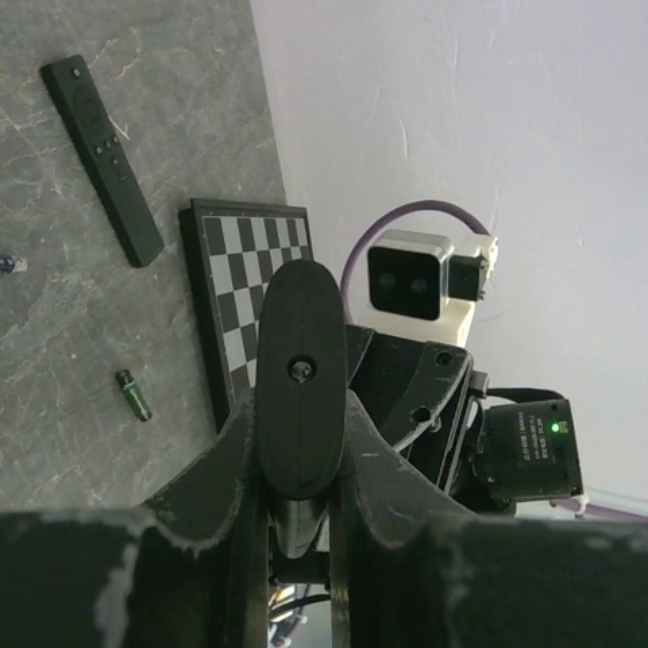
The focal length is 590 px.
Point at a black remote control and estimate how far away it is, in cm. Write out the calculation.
Pixel: (66, 77)
Edge pixels: (59, 61), (148, 263)
Span in the image = sqrt((148 - 59)**2 + (263 - 61)**2) = 221 px
True span ~ 14.8 cm
Depth = focal length * true span / span in the image = 590 * 14.8 / 221 = 39.5 cm
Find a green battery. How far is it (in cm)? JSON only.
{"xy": [130, 390], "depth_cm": 42.0}
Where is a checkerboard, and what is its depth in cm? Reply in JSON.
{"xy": [246, 236], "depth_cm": 60.5}
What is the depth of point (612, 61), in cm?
67.9
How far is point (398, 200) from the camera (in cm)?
78.5
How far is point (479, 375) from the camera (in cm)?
30.0
